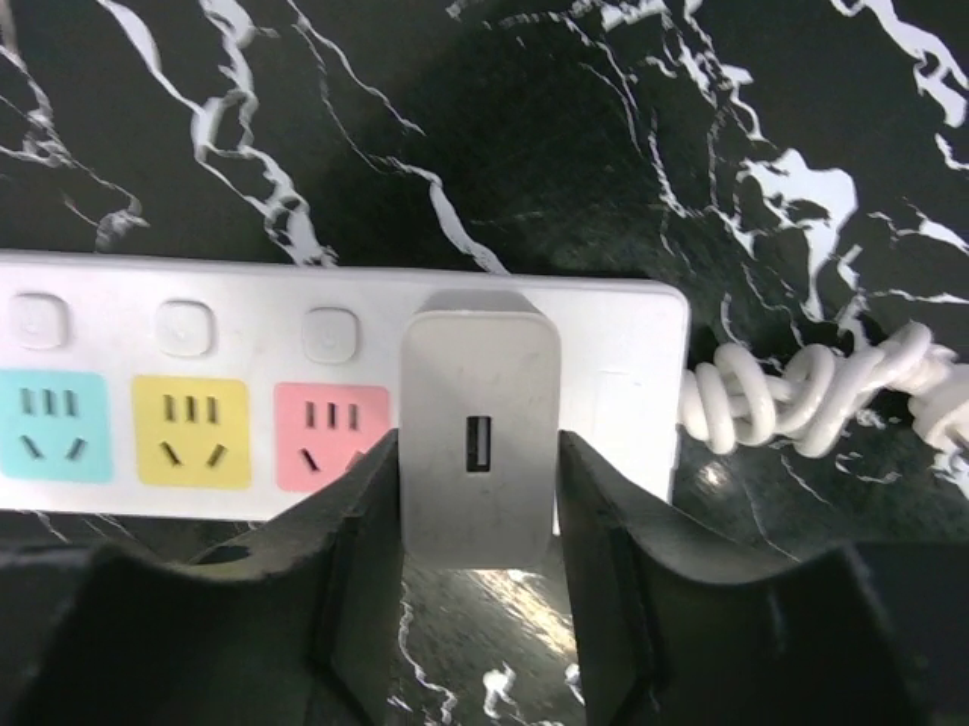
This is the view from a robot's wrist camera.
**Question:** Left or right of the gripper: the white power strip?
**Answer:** Left

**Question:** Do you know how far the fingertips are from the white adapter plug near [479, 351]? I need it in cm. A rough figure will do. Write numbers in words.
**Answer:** Four centimetres

